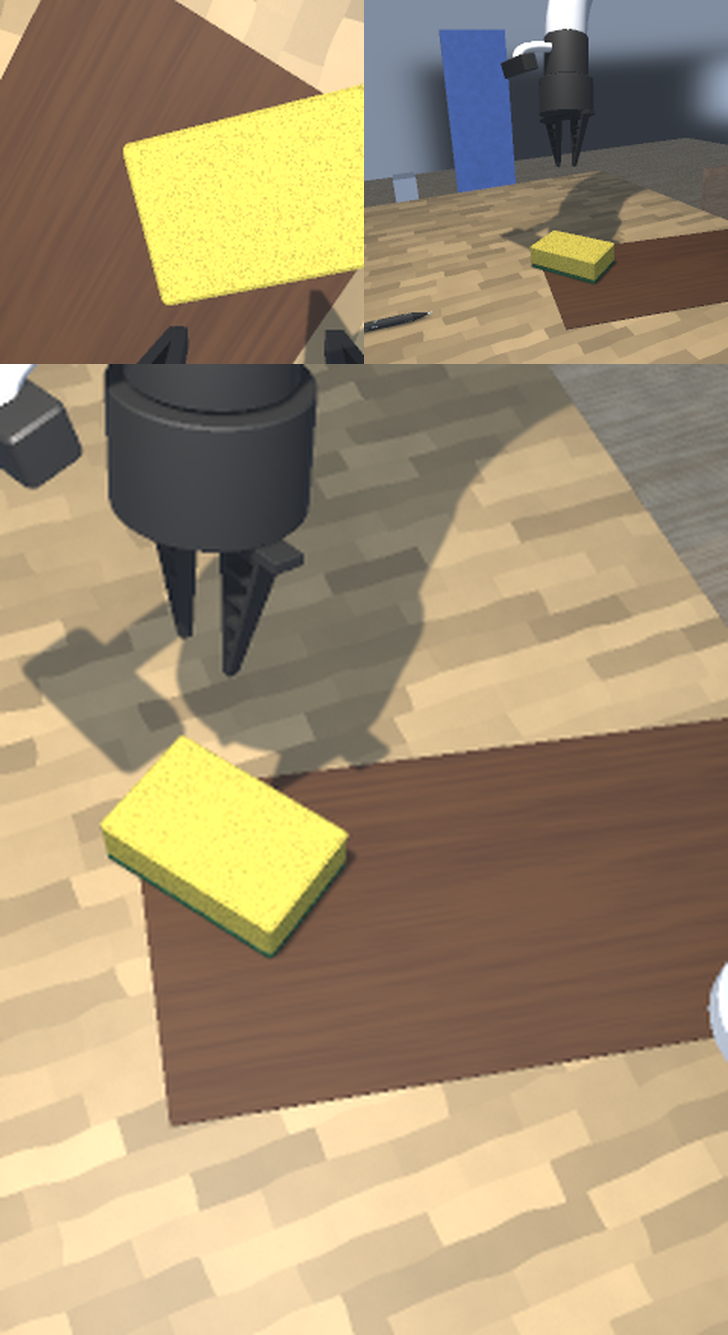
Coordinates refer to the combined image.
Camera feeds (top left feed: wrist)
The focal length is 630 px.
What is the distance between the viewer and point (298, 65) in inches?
11.38

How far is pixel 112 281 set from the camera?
1.084ft

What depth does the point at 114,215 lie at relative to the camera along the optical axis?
32.5 cm

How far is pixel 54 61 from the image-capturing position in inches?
12.76

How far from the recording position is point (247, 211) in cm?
26.7

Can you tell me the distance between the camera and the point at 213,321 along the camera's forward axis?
1.040 ft

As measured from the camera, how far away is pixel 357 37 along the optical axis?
0.917 ft
